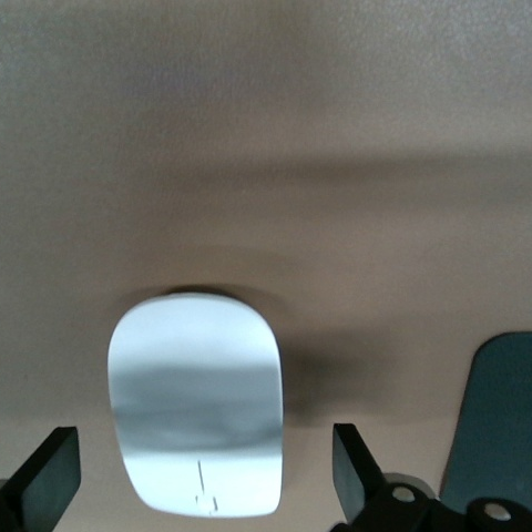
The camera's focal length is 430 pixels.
Question: From the hand camera, give the mouse's vertical offset from the gripper centerline.
a) up: 2.3 centimeters
b) down: 2.3 centimeters
Answer: a) up: 2.3 centimeters

Question: how far left-right is the mouse relative to the hand
Answer: left: 0.3 centimeters

